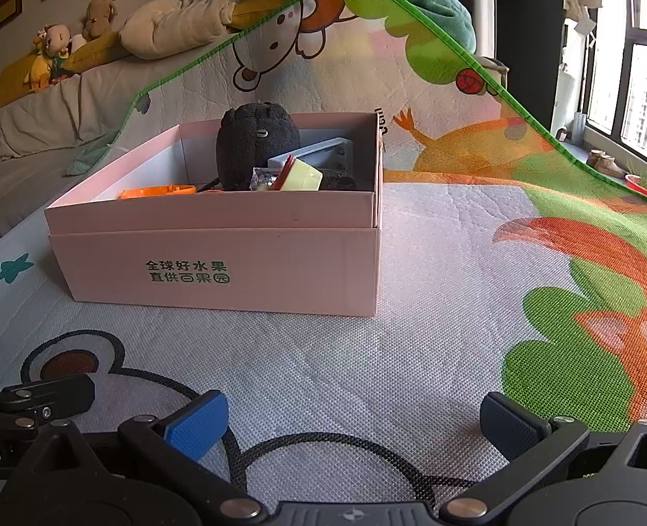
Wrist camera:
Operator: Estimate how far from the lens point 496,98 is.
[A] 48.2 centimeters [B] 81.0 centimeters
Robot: [A]
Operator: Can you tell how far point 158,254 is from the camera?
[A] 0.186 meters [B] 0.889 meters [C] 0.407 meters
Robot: [A]
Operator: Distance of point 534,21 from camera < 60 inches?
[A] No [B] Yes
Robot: [B]
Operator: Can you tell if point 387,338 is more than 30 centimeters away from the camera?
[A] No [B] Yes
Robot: [A]
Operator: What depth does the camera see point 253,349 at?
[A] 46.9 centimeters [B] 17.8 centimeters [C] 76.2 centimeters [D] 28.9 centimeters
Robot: [B]
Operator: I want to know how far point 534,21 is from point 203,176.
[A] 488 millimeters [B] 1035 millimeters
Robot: [B]
